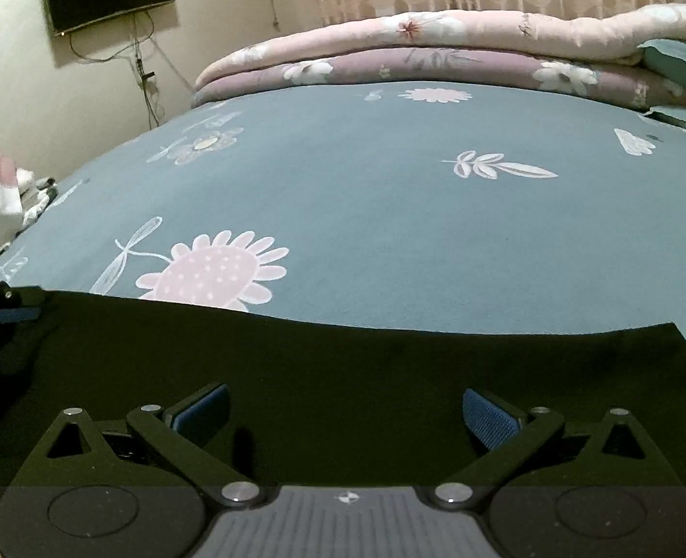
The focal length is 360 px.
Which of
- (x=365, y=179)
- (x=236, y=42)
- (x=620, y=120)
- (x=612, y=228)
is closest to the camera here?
(x=612, y=228)

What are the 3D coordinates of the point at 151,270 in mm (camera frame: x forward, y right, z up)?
(308, -181, 10)

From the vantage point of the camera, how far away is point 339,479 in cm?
12.9

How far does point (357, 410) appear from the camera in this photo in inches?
5.91

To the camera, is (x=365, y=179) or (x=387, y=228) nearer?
(x=387, y=228)

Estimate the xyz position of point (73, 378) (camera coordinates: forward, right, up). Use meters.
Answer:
(0.200, -0.194, -0.067)

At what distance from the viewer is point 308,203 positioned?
13.74 inches

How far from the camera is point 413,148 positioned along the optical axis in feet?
1.393

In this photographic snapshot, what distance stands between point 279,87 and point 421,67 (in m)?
0.508

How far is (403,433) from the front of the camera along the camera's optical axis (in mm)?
138

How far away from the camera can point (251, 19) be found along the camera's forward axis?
1983 millimetres

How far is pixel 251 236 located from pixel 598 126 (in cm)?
56.4

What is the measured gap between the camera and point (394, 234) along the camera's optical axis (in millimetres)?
280

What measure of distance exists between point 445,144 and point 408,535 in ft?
1.476

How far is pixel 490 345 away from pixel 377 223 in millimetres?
164

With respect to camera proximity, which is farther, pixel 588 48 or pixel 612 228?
pixel 588 48

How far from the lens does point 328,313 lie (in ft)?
0.732

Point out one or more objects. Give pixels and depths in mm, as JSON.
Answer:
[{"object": "blue-grey bedsheet", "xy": [385, 203], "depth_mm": 322}]
